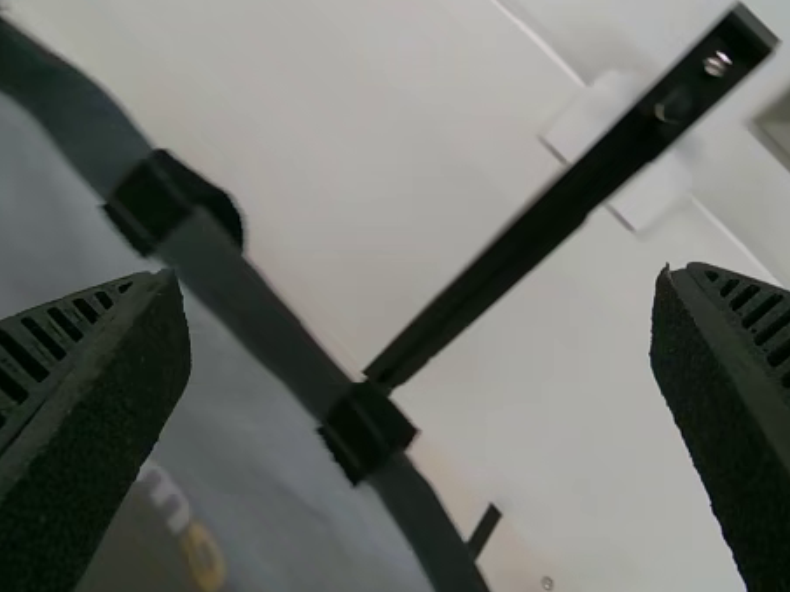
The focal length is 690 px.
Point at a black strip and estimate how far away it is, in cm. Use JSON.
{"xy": [640, 137], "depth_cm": 47.5}
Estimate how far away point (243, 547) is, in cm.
33.0
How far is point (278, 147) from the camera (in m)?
0.65
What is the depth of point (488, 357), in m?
0.64
